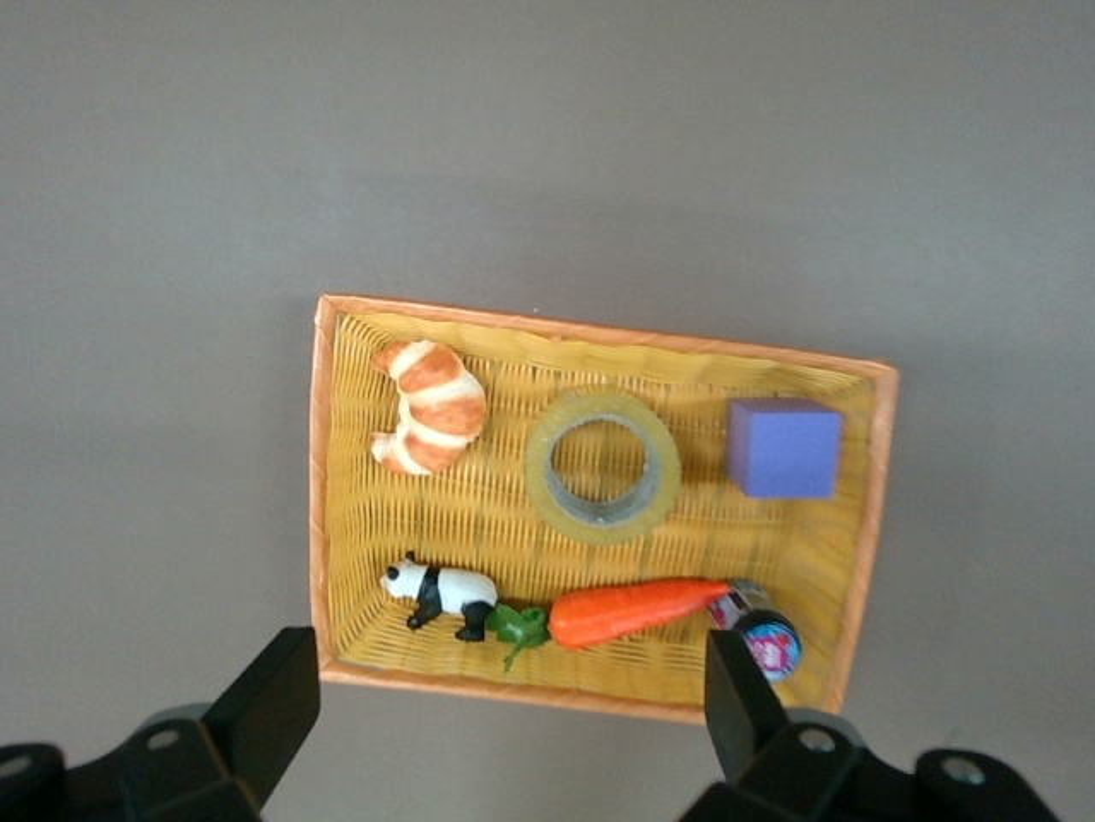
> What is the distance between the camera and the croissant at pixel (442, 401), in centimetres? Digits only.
46.3
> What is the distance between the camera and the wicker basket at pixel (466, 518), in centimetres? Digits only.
52.8
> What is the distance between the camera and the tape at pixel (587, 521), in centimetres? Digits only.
48.2
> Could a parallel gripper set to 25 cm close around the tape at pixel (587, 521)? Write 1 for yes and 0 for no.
1
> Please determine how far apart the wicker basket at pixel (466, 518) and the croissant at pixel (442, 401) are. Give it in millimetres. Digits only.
112
